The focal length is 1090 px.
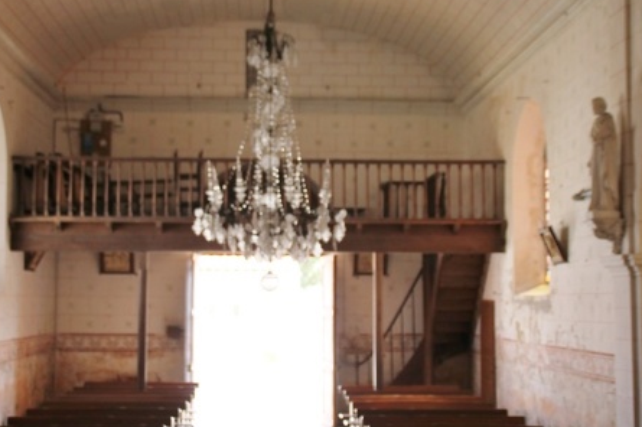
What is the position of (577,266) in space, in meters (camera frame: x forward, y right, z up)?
(13.22, 3.12, -0.64)

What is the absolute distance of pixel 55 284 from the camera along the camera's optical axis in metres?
20.3

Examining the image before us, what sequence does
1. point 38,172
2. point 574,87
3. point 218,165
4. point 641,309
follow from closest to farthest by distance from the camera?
point 641,309 → point 574,87 → point 38,172 → point 218,165

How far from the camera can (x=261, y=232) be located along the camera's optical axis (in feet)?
38.8

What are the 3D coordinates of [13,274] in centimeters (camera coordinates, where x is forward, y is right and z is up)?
(1653, -469, -94)

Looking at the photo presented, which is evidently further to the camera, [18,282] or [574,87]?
[18,282]

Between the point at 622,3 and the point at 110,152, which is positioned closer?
the point at 622,3

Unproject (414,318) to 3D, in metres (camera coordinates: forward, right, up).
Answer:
(20.75, 1.79, -2.00)

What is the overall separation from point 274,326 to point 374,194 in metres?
8.53

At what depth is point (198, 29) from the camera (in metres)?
20.3

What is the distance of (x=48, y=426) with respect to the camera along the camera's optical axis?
1294 cm

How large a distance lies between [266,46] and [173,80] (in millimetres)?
8639

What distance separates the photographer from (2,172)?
16.0 metres

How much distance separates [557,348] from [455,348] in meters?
6.05

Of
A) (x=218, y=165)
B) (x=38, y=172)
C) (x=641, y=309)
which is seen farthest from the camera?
(x=218, y=165)

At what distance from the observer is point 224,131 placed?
805 inches

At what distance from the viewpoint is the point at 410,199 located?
65.1 feet

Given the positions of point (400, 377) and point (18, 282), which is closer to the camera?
point (18, 282)

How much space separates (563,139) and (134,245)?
6.49 meters

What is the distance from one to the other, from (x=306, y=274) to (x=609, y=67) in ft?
50.3

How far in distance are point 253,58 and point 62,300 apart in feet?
32.2

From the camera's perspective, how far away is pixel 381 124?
20.6m

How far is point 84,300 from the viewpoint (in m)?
20.4
